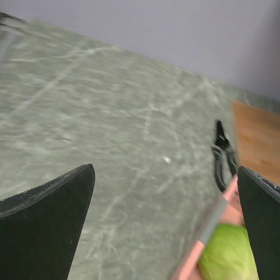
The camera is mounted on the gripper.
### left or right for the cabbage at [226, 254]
Compared with the jaws, the cabbage at [226, 254] is off to the right.

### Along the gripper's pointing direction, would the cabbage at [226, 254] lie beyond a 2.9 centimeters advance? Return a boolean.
False

